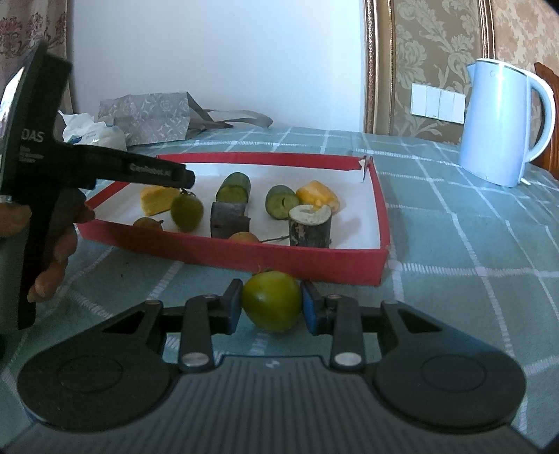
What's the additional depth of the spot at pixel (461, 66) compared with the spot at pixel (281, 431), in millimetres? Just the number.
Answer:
441
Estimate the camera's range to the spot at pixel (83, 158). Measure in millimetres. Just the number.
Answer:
125
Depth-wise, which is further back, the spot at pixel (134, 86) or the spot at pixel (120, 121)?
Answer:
spot at pixel (134, 86)
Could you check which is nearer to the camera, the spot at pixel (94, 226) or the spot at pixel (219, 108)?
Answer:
spot at pixel (94, 226)
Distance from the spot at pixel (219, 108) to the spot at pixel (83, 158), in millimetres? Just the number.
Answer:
756
